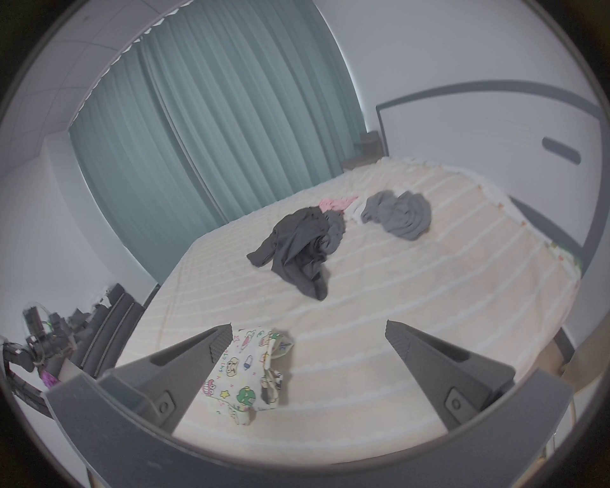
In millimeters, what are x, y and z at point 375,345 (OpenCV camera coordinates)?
(148, 208, 291)

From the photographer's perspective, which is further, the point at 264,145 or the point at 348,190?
the point at 264,145

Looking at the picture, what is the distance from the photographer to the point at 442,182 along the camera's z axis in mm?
478

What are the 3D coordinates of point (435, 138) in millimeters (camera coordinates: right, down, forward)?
(691, -555, 626)

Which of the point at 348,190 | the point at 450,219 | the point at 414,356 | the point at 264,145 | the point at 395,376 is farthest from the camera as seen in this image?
the point at 264,145

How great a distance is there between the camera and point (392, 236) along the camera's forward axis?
0.52 m

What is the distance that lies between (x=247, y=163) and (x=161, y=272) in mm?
2005

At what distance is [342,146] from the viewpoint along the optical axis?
1.54 metres

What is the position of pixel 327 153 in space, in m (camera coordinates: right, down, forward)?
(0.235, -0.921, 1.527)

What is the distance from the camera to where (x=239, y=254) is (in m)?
0.86

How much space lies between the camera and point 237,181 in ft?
4.89

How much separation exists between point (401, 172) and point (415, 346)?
852 millimetres

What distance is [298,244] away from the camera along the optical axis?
1.650 ft

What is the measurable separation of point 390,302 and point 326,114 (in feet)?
5.58

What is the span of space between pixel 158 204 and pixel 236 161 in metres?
1.05

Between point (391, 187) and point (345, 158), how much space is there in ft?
3.96

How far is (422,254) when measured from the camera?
0.41 metres

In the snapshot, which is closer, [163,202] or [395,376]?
[395,376]

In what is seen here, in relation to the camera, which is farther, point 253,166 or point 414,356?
point 253,166

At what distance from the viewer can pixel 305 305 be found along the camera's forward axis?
446 millimetres

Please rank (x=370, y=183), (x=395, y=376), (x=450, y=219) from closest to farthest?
1. (x=395, y=376)
2. (x=450, y=219)
3. (x=370, y=183)

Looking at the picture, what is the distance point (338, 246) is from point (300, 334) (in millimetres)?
336

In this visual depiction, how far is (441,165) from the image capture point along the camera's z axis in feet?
1.78
